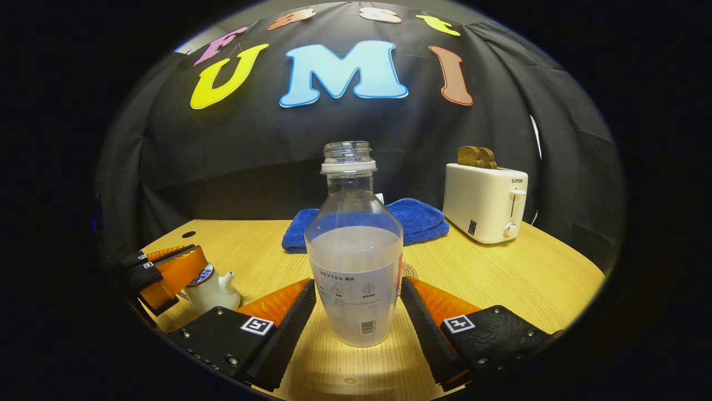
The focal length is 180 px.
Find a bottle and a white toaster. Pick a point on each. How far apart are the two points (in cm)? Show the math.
Bottle: pixel (354, 230), depth ~ 8.8 cm
White toaster: pixel (485, 191), depth ~ 26.0 cm
Gap in the image plane ~ 24.1 cm
Depth gap = 26.0 - 8.8 = 17.2 cm
Total distance = sqrt(gap in the image plane**2 + depth gap**2) = sqrt(24.1**2 + 17.2**2) = 29.6 cm
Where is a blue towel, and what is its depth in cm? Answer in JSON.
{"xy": [421, 219], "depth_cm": 36.4}
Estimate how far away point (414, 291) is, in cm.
11.2
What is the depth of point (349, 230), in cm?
8.8
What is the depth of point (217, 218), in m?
0.47
